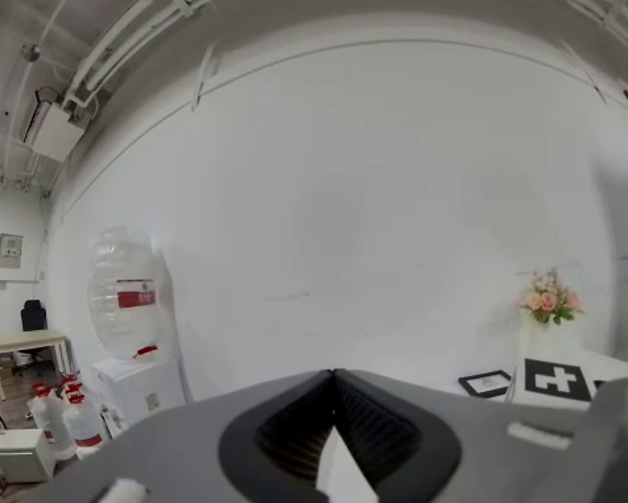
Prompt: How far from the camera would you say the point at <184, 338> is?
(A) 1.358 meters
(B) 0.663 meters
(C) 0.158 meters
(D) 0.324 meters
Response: (B)

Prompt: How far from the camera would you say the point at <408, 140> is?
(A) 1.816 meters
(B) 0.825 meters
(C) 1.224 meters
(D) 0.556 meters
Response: (D)

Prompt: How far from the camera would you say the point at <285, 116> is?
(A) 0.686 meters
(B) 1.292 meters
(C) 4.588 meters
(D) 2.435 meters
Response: (A)

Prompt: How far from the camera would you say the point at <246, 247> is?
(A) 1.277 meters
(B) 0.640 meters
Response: (B)

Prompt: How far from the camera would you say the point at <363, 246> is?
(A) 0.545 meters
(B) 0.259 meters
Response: (A)

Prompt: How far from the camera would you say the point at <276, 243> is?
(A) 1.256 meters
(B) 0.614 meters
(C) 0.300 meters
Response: (B)

